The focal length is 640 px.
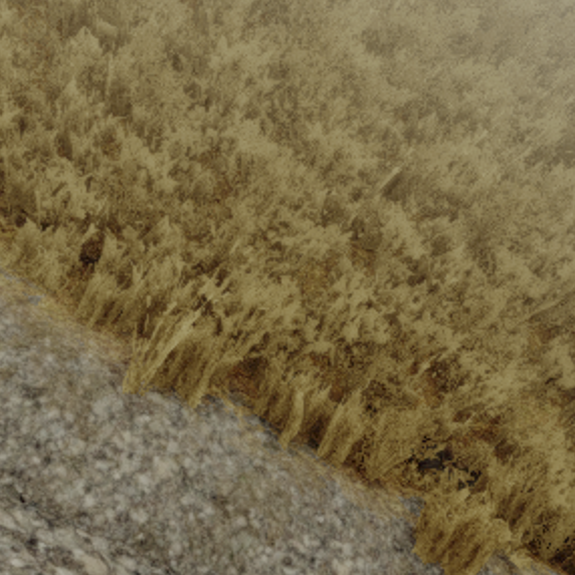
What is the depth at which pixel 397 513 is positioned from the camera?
3.49 m

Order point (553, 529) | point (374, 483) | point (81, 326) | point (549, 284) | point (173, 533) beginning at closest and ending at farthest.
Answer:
point (173, 533) → point (81, 326) → point (374, 483) → point (553, 529) → point (549, 284)

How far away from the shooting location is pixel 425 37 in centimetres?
753

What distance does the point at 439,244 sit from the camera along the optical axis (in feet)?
19.7

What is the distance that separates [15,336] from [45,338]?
0.15 metres

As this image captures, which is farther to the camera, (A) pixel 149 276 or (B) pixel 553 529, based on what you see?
(B) pixel 553 529

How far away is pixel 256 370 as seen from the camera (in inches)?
165

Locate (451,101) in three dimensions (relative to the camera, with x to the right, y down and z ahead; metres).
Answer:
(1.59, -1.78, 7.42)

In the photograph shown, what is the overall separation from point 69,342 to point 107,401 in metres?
0.40

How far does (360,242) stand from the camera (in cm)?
566

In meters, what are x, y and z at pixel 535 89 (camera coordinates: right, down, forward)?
(2.98, -2.30, 9.22)

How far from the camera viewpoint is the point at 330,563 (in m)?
2.95

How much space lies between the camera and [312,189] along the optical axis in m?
4.89

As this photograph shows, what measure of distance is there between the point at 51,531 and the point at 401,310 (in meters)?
3.29

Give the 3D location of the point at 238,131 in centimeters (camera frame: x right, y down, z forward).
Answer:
(-44, -118, 548)

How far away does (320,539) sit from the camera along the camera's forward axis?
3014 millimetres

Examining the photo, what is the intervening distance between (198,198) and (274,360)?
5.91 feet

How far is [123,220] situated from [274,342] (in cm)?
128

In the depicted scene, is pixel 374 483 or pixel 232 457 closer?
pixel 232 457

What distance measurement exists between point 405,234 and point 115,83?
97.0 inches

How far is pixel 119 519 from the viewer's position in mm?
2577

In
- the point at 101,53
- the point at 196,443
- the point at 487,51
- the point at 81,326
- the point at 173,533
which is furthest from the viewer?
the point at 487,51

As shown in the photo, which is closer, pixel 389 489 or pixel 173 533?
pixel 173 533
